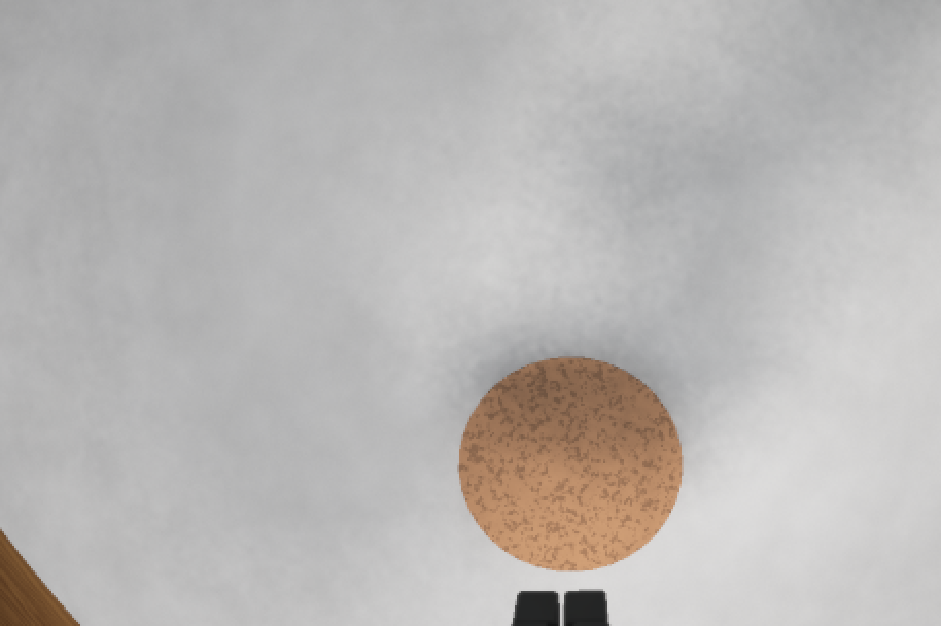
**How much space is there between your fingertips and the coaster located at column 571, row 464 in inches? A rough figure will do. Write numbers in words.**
seven inches

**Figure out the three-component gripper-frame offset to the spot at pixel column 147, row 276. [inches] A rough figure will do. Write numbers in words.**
left: nine inches, then up: three inches, then forward: seven inches

